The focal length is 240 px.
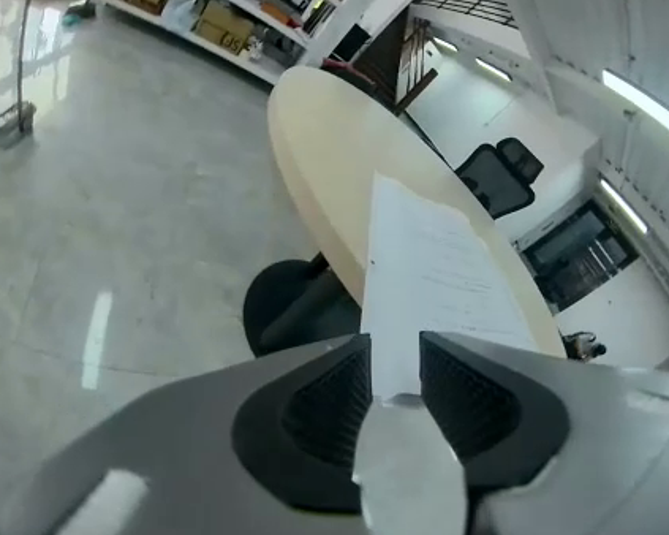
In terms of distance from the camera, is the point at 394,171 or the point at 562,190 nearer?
the point at 394,171

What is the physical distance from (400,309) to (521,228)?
5.279 metres

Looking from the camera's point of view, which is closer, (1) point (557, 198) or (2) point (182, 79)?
(2) point (182, 79)

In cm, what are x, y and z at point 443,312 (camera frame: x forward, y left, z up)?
(17.5, -8.3, -3.8)

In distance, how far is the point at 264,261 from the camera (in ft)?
3.500

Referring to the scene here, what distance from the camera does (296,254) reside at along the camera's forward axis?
47.02 inches

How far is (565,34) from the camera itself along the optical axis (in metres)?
1.123

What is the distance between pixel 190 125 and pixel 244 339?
1.172m

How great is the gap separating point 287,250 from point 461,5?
705.4 centimetres

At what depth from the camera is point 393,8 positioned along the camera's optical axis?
2563 mm

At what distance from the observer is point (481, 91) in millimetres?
3831

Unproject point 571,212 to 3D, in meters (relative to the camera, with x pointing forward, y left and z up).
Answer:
(3.594, -5.203, 0.999)

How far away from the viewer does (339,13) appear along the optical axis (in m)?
1.406

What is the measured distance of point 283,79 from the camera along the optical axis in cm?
29.5

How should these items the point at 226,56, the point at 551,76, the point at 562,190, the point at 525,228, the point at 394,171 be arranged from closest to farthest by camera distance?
the point at 394,171, the point at 226,56, the point at 551,76, the point at 562,190, the point at 525,228

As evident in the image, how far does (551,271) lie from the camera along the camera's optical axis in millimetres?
3384

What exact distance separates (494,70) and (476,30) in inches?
36.65

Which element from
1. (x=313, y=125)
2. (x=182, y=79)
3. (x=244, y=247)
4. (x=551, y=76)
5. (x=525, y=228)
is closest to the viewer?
(x=313, y=125)

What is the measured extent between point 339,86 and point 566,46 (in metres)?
3.718

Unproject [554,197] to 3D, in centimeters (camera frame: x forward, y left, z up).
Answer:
(317.3, -409.8, 118.3)

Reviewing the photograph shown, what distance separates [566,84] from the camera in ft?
6.092

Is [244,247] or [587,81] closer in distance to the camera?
[244,247]

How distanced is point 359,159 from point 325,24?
2344 millimetres
